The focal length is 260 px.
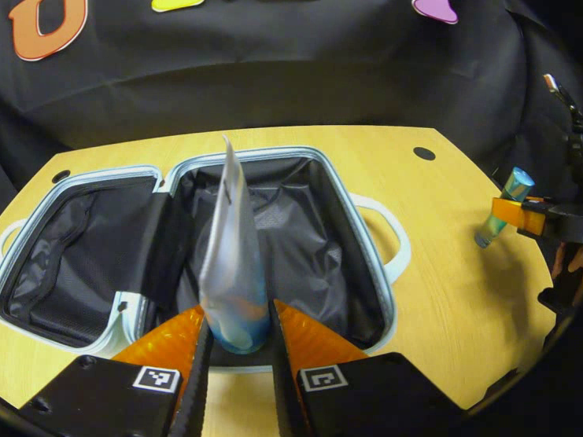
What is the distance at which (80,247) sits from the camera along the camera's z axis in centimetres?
22.6

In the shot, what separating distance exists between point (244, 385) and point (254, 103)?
52.7cm

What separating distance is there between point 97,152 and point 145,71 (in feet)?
0.869

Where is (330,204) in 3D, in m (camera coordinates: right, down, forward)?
(0.045, -0.018, 0.289)

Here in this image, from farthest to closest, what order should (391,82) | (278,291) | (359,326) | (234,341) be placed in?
(391,82) → (278,291) → (359,326) → (234,341)

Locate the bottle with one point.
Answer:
(519, 185)

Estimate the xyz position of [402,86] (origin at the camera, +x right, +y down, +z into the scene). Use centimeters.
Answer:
(27.6, -33.3, 46.2)

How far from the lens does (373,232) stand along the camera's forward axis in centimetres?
31.4

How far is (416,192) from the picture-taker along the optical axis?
1.232 feet

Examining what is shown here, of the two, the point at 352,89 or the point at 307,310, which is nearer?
the point at 307,310

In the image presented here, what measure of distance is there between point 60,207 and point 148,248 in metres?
0.230

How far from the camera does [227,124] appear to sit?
48.8cm

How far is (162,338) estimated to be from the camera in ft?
0.295

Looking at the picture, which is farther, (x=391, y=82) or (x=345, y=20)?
(x=391, y=82)

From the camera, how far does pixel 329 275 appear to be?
0.247 metres

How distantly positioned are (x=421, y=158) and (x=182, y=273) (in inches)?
18.90

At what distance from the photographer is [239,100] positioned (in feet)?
1.474

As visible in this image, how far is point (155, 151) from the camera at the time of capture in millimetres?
443
